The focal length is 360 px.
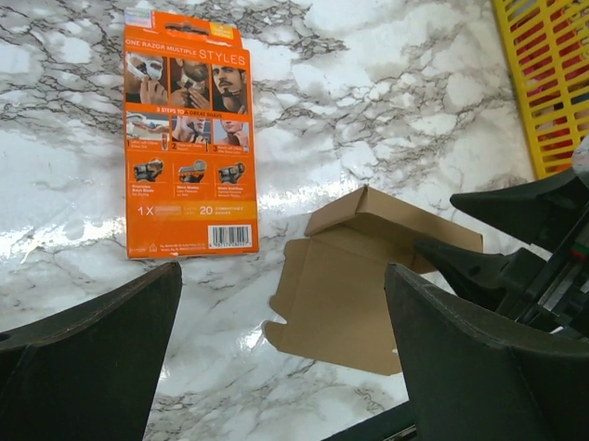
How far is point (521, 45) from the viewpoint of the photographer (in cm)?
46.9

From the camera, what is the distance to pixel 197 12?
32.4cm

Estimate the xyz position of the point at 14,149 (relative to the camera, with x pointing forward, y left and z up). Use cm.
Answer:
(25.7, 19.9, 5.1)

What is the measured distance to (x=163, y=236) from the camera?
268 mm

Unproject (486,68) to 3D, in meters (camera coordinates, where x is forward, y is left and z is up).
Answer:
(0.480, -0.255, 0.203)

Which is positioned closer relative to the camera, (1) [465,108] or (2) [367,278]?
(2) [367,278]

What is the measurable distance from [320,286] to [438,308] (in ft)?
0.828

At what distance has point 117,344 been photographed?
97 millimetres

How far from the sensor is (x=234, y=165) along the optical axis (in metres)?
0.297

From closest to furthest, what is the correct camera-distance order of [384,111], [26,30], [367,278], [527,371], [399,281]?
[527,371], [399,281], [26,30], [367,278], [384,111]

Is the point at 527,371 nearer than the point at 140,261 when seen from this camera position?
Yes

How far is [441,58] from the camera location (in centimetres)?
44.6

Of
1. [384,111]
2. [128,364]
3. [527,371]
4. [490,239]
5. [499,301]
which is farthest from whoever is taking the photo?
[490,239]

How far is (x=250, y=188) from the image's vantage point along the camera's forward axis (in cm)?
30.0

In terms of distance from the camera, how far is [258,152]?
33.3cm

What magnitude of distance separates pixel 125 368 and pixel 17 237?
0.211 meters

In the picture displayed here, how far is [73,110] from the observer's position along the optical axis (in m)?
0.275

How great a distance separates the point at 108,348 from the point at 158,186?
0.195m

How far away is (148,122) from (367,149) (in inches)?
8.56

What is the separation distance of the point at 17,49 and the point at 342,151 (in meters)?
0.277

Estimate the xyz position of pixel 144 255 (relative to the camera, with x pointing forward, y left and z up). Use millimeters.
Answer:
(262, 108, -25)

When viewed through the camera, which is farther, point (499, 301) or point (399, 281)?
point (499, 301)

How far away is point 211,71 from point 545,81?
41.6cm
